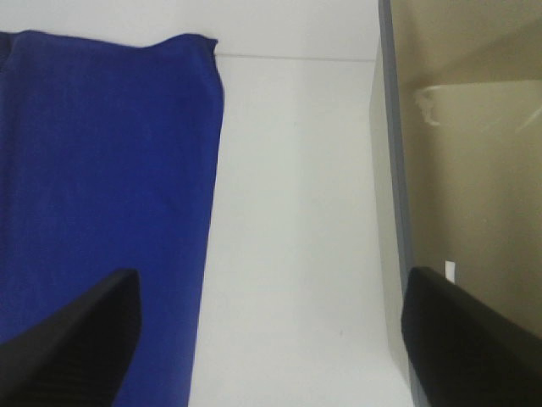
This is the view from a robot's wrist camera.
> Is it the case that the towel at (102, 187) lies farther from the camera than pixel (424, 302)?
Yep.
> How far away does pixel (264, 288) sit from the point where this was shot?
Approximately 0.456m.
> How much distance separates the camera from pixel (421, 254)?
Approximately 0.437m.
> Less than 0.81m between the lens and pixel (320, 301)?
Yep.
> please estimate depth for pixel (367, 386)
Approximately 0.423m.
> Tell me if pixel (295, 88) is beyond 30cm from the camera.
Yep.
